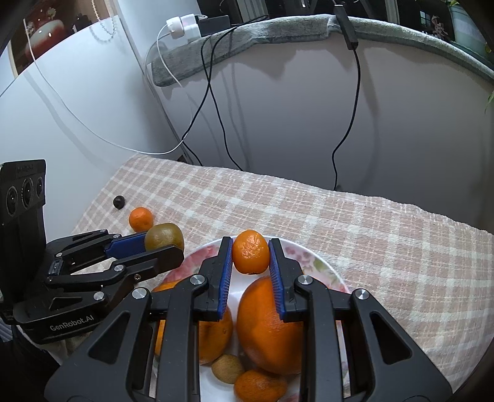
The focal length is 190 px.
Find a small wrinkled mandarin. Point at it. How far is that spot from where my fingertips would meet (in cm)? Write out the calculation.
Where the fingertips would meet: at (250, 247), depth ≈ 12.9 cm
Small wrinkled mandarin: at (250, 256), depth ≈ 10.5 cm
Ahead = object depth − fingertip depth = 10.5 − 12.9 = -2.4 cm
Right of the fingertips ≈ 0.0 cm
Down from the fingertips ≈ -0.2 cm
Total distance = √(ahead² + right² + down²) = √((-2.4)² + 0.0² + (-0.2)²) = 2.4 cm
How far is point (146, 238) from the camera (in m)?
0.132
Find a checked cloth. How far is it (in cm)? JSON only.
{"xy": [386, 247], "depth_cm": 15.1}
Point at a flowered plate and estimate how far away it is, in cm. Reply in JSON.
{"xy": [311, 263], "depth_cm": 13.9}
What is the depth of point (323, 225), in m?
0.189
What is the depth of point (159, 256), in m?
0.116
